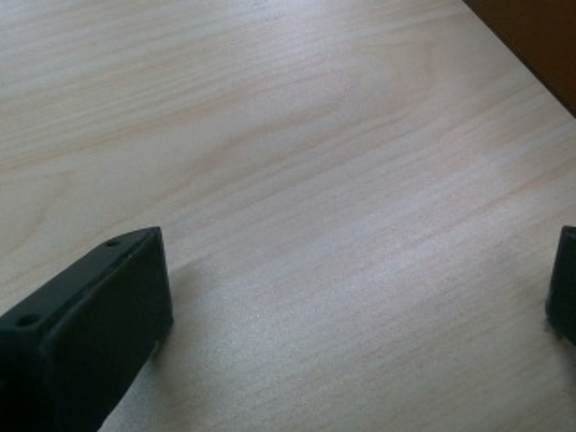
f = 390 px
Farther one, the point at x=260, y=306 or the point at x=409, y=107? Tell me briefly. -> The point at x=409, y=107 is more distant.
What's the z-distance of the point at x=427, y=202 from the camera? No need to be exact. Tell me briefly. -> The point at x=427, y=202 sits about 4in away.
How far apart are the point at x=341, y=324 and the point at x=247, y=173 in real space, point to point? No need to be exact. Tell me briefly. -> It's about 2in.
